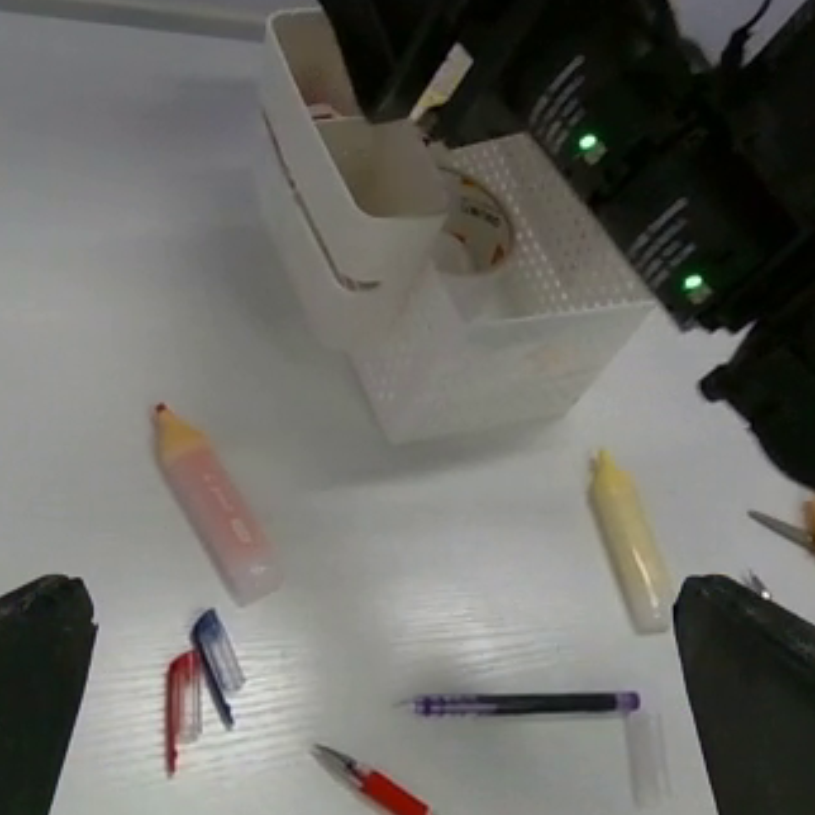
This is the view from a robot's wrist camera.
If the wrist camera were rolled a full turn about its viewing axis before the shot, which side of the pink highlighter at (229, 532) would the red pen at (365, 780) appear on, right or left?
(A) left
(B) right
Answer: B
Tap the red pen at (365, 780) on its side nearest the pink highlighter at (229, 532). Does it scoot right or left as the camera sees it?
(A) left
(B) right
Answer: B
